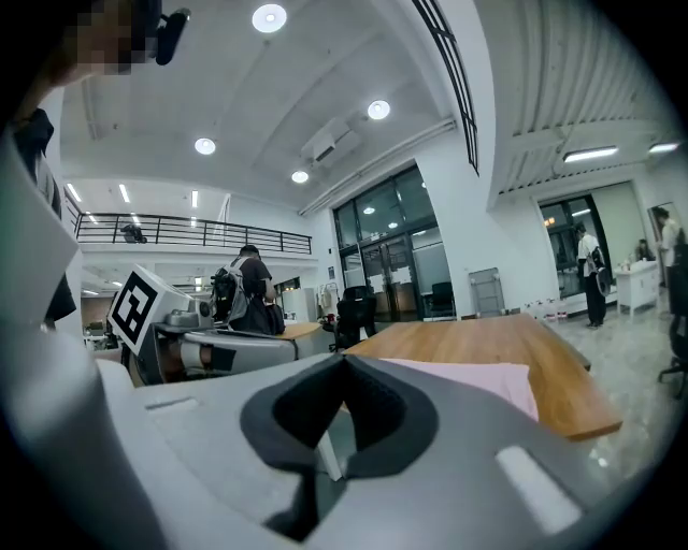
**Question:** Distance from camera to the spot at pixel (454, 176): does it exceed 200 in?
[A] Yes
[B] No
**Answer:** [B] No

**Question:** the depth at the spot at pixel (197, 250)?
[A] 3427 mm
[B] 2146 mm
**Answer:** [A] 3427 mm

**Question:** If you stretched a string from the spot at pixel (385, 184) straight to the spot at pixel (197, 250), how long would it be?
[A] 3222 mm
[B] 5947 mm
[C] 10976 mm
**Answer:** [B] 5947 mm

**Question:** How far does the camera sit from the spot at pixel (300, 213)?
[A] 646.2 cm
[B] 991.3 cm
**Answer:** [A] 646.2 cm

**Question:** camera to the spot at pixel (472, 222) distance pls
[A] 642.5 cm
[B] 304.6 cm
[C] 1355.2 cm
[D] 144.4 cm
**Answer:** [B] 304.6 cm

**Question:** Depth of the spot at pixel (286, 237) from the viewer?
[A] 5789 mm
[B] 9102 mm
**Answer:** [A] 5789 mm

